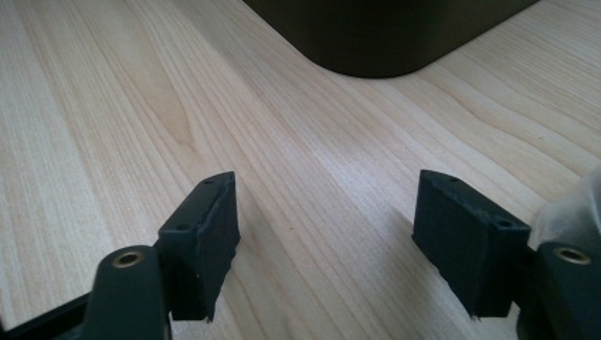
camera range to pixel [537, 155]: 12.2 cm
camera range to pixel [530, 77]: 14.4 cm
camera range to pixel [270, 179]: 11.7 cm
camera range to pixel [513, 186]: 11.4 cm
camera range to pixel [81, 182]: 11.7 cm
